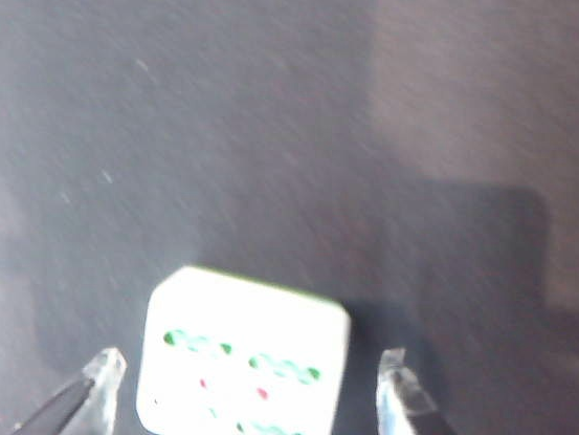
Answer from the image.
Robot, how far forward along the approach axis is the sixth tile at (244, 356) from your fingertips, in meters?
0.011 m

